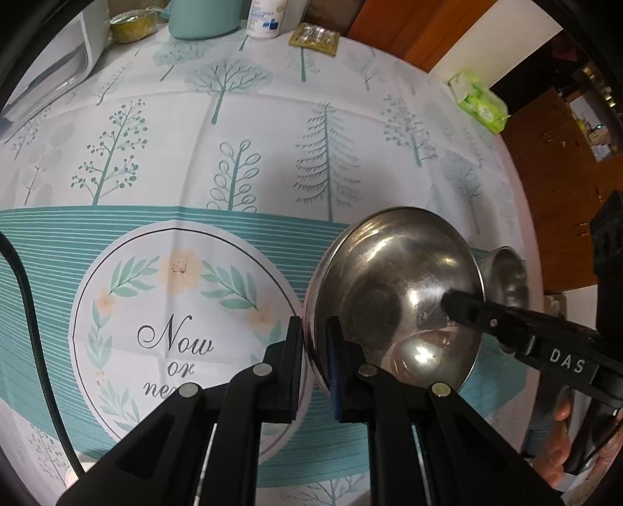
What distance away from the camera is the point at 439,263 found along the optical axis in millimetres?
145

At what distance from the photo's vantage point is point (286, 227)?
0.181 meters

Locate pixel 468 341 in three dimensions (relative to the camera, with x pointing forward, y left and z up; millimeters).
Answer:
(129, -106, -52)

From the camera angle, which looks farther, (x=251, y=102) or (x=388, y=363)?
(x=251, y=102)

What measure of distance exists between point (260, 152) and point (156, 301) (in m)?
0.146

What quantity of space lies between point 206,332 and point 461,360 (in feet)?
0.568

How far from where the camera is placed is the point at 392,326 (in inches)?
6.00

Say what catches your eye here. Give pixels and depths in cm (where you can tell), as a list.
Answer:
- steel bowl [393,295]: 15.1 cm
- black cable [32,314]

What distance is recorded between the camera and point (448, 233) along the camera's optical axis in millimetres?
136

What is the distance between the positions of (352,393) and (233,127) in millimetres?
220

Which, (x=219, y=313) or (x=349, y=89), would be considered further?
(x=349, y=89)

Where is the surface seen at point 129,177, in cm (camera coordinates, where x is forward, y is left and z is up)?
(15.0, 15.2, 7.3)

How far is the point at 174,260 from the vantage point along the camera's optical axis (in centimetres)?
15.2

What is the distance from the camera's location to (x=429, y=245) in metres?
0.143

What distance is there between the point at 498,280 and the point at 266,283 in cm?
22.8

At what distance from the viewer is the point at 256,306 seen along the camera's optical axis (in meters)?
0.164

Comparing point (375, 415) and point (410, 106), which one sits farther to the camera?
point (410, 106)

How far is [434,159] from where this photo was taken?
256 millimetres
